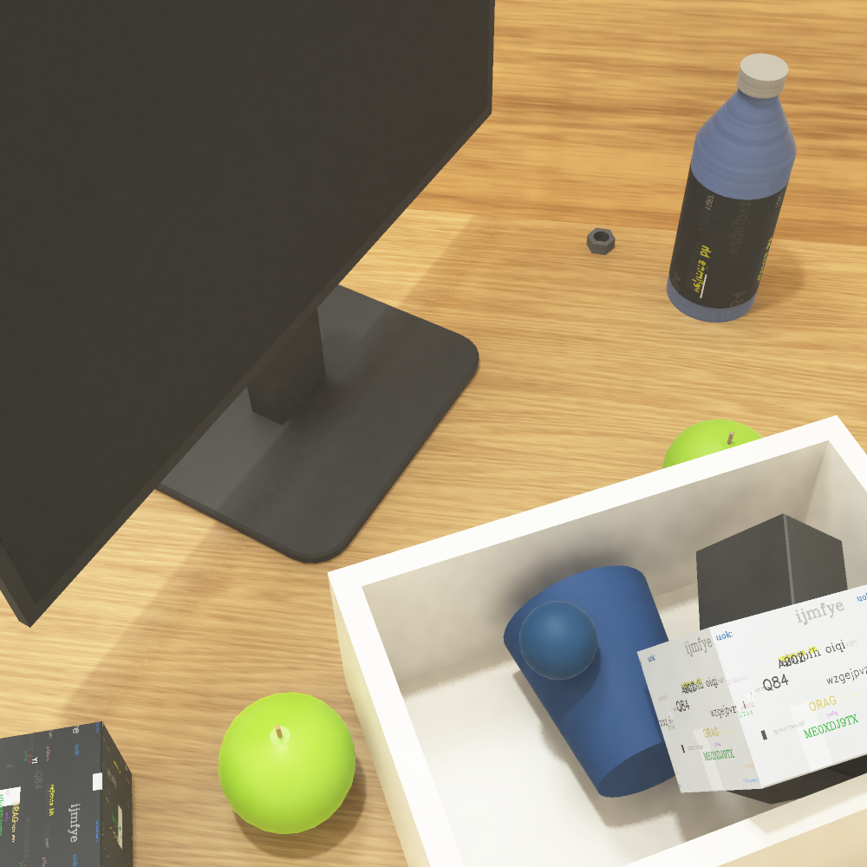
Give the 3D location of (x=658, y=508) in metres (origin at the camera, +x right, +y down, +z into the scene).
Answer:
(0.123, 0.041, 0.629)

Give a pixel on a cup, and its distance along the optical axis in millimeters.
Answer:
(610, 685), 589 millimeters

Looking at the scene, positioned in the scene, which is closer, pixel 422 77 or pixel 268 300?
pixel 268 300

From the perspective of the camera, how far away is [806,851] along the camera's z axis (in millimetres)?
532

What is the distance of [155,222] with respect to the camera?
56.2cm

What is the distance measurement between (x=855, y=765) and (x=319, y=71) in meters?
0.46

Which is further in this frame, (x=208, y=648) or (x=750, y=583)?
(x=208, y=648)

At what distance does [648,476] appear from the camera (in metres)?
0.62

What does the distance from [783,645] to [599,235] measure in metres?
0.49

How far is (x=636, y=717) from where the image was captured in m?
0.58

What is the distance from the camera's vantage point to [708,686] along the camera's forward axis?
1.645 ft

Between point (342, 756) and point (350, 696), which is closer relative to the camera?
point (342, 756)

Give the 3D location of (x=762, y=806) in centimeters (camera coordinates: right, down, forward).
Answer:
(18.0, 20.4, 62.8)

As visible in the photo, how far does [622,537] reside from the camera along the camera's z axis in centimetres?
64.0

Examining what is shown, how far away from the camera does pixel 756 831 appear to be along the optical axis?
503 mm

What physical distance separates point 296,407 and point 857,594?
0.42 metres

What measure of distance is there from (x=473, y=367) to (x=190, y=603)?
0.856 feet

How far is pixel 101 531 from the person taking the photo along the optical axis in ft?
2.06

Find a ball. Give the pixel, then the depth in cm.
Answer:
(558, 640), 56.7 cm
